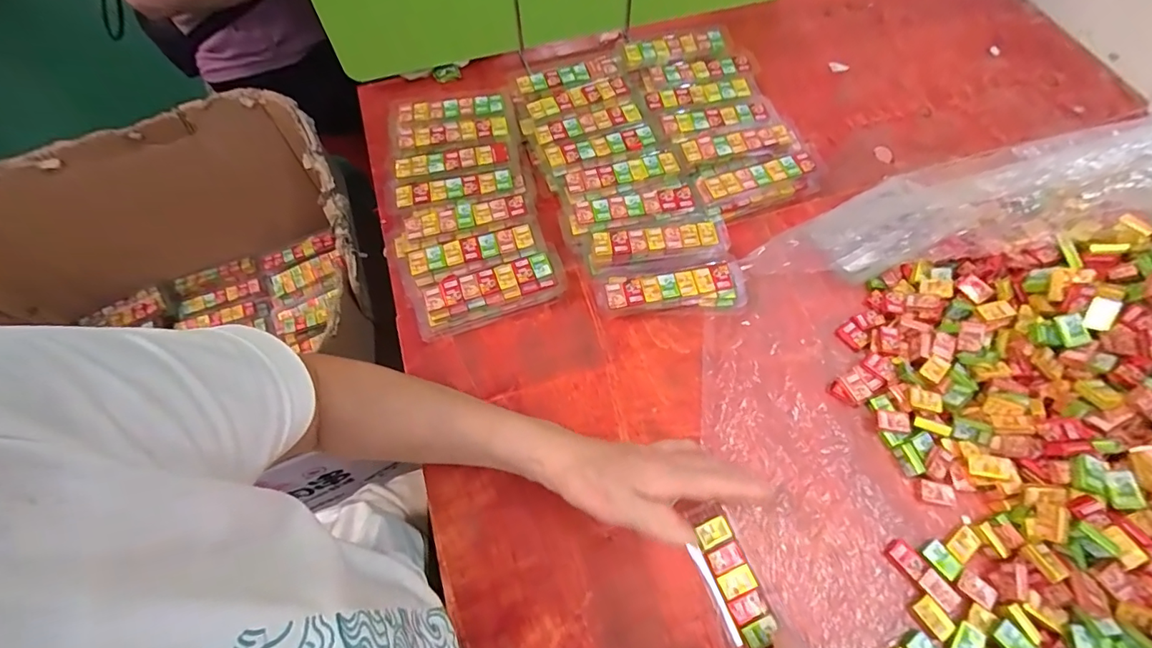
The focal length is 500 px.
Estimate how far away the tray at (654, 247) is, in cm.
50.4
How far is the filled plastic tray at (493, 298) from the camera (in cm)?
48.2
